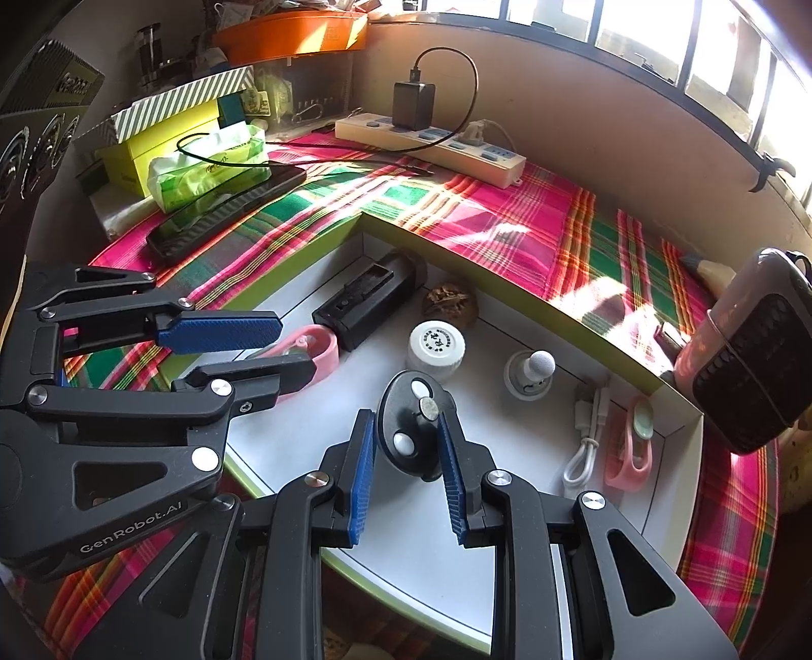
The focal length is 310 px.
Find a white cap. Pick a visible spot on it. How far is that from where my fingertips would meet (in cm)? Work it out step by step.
Where the fingertips would meet: pixel (406, 427), depth ≈ 12.9 cm
White cap: pixel (435, 354), depth ≈ 14.2 cm
Ahead = object depth - fingertip depth = 14.2 - 12.9 = 1.3 cm
Right of the fingertips ≈ 1.3 cm
Down from the fingertips ≈ -3.0 cm
Total distance = sqrt(ahead^2 + right^2 + down^2) = sqrt(1.3^2 + 1.3^2 + (-3.0)^2) = 3.5 cm
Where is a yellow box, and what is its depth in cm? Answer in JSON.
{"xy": [198, 120], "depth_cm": 27.1}
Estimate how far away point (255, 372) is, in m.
0.10
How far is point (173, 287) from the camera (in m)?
0.18
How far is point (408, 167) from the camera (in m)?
0.31
